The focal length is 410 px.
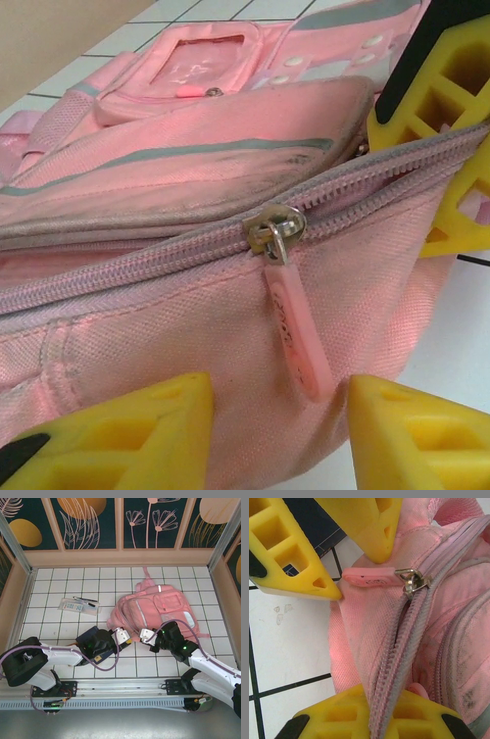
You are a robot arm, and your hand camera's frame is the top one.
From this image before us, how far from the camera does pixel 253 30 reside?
0.367 metres

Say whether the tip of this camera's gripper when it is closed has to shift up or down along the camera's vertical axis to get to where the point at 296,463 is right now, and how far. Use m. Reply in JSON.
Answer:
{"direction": "down", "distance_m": 0.020}

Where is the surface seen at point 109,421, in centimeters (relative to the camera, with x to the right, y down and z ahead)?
(-2.4, 3.1, 7.2)

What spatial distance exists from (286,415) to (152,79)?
341 mm

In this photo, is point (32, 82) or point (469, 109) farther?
point (32, 82)

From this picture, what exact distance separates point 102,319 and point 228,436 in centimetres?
4.2

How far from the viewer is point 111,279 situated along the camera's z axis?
0.101 meters

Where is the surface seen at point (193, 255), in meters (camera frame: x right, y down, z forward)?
(-0.011, 0.002, 0.091)

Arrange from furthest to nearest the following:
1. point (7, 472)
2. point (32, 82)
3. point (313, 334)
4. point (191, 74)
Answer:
point (32, 82) → point (191, 74) → point (313, 334) → point (7, 472)

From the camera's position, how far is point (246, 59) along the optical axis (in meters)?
0.342

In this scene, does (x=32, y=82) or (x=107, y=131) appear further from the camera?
(x=32, y=82)

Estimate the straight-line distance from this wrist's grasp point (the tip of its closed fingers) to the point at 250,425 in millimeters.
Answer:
13

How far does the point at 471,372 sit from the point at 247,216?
15.0 cm

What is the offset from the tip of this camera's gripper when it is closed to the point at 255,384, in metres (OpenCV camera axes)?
(-0.006, -0.002, 0.000)

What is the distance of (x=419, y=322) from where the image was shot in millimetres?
112

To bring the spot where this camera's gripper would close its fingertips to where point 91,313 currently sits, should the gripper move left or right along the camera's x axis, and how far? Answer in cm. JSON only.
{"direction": "left", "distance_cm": 4.6}

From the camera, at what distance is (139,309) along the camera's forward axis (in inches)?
3.64

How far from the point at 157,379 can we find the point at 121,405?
0.017 meters

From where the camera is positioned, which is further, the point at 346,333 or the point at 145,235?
the point at 145,235

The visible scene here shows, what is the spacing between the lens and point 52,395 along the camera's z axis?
0.107 meters

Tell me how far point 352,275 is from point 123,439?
5.7cm

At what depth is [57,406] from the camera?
10.8 cm

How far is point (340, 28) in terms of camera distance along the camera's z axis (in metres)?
0.323

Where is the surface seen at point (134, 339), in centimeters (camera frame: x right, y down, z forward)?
(-2.5, 2.1, 9.2)

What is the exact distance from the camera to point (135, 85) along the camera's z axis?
1.168ft

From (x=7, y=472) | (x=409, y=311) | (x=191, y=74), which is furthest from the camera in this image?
(x=191, y=74)

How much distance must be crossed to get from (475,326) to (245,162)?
13.8cm
